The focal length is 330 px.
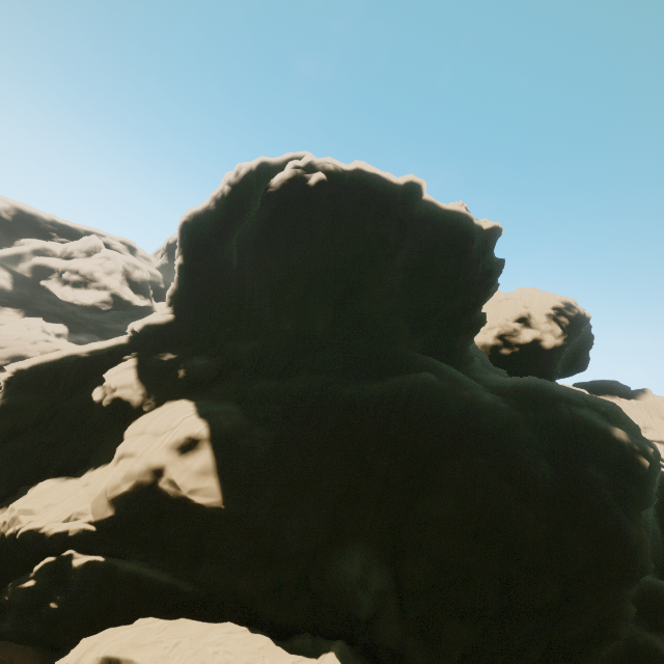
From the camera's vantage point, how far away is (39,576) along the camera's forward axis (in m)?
18.4

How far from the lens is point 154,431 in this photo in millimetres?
23703

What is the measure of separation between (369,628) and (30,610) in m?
18.6

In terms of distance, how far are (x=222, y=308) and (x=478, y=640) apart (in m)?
31.2

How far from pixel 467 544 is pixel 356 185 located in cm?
2933

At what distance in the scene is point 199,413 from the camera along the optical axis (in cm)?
2508

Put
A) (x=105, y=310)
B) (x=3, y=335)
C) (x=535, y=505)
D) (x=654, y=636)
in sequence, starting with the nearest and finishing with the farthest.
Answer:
(x=535, y=505), (x=654, y=636), (x=3, y=335), (x=105, y=310)

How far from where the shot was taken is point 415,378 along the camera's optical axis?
28.7 m

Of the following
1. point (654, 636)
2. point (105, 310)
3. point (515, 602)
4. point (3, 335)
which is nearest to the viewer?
point (515, 602)

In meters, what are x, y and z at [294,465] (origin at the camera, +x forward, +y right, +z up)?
(24.30, -2.77, -9.76)

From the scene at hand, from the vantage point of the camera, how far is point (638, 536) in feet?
63.5

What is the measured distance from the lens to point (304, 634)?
18406mm

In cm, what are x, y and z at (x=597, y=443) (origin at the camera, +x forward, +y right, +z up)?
(2234, 1784, -751)

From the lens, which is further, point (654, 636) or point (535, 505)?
point (654, 636)

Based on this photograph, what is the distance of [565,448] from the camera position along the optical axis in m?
23.2

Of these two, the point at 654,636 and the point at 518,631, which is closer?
the point at 518,631

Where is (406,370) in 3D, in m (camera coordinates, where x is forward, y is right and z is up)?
(31.42, 7.02, -3.68)

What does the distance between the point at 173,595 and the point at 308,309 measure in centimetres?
2301

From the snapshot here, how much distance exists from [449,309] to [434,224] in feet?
30.3

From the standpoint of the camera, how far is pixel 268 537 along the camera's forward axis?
69.5 feet

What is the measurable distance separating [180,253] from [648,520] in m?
47.1

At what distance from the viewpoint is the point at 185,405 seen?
86.2ft

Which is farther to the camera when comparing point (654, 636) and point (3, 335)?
point (3, 335)
